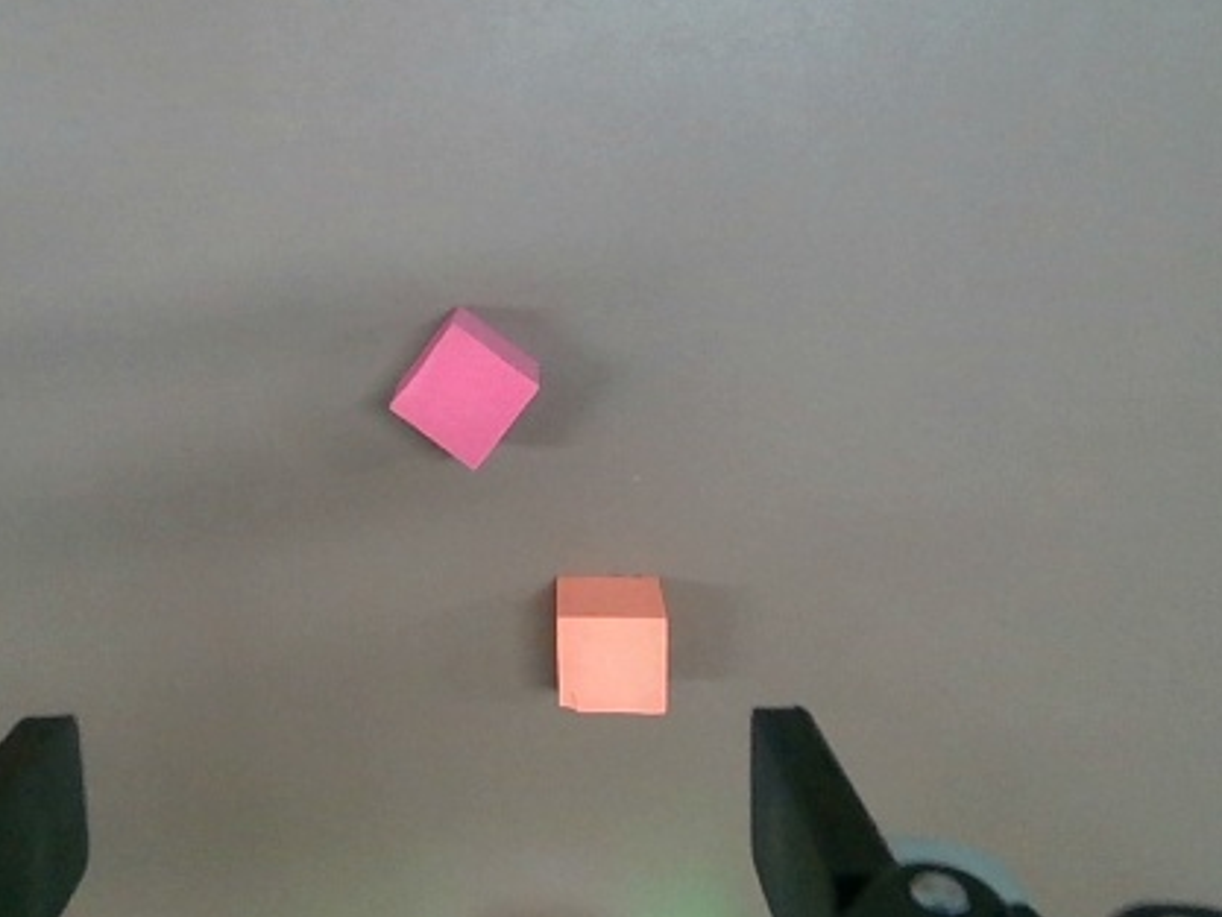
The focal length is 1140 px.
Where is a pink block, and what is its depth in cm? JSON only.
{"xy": [473, 379], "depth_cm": 61.3}
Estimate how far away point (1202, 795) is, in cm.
70.7
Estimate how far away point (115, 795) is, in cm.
73.4
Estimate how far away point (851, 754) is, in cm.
71.0
